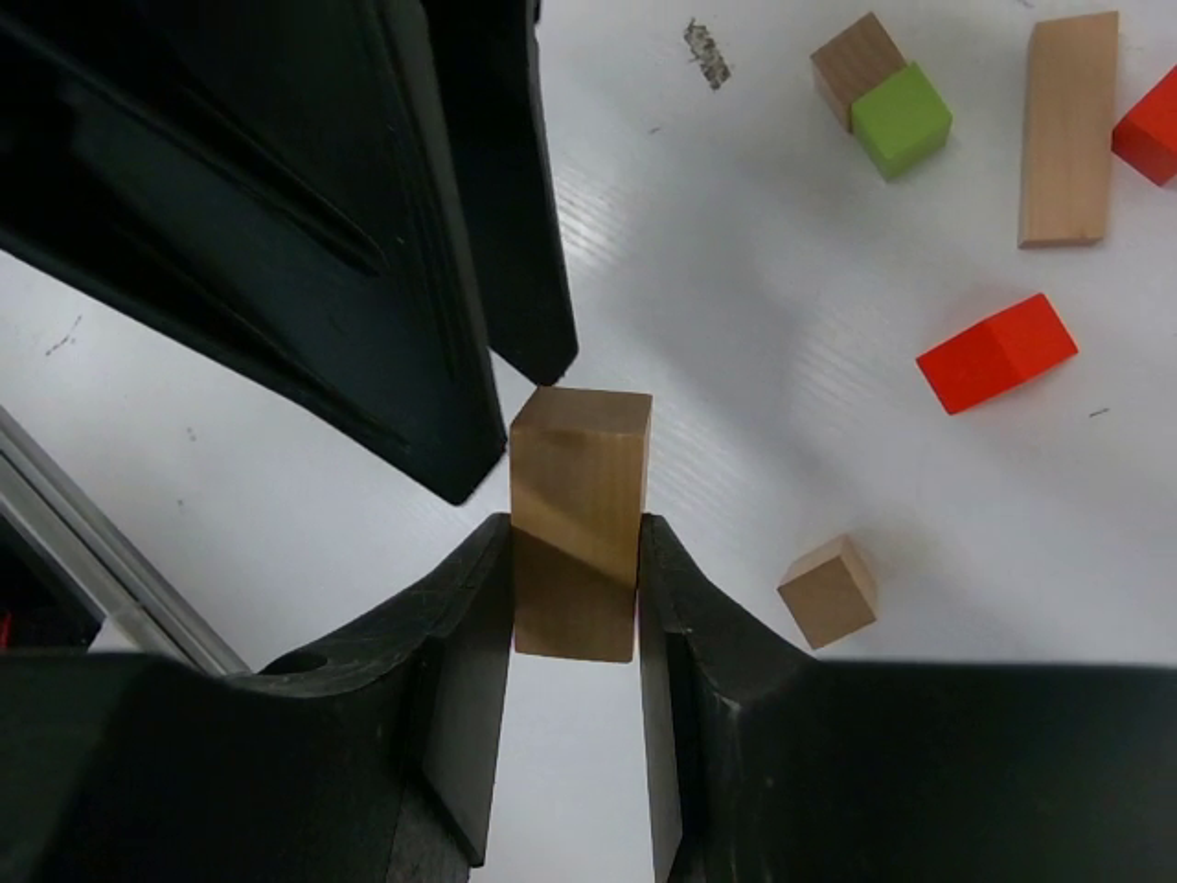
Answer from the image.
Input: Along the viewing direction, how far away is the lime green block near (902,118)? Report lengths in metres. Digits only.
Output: 0.25
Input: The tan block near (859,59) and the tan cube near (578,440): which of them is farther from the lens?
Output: tan block
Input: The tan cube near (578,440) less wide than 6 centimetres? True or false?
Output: true
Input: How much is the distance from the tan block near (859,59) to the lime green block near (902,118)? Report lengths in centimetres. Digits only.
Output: 3
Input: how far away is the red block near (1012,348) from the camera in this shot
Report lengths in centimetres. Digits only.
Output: 24
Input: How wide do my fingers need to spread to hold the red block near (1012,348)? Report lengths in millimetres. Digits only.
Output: 25
